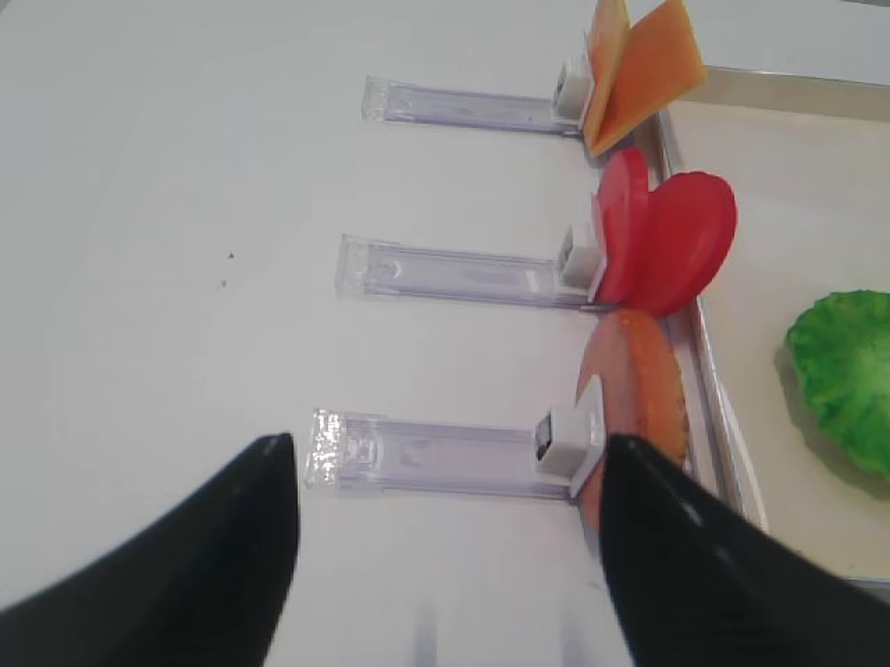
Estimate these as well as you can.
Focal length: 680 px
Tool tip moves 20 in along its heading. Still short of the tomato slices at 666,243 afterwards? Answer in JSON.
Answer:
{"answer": false}
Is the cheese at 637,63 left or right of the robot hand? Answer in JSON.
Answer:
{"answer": "right"}
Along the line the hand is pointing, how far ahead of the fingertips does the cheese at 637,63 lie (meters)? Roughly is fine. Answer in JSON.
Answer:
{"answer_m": 0.37}
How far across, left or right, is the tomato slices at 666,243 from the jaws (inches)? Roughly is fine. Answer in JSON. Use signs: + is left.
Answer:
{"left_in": -4}
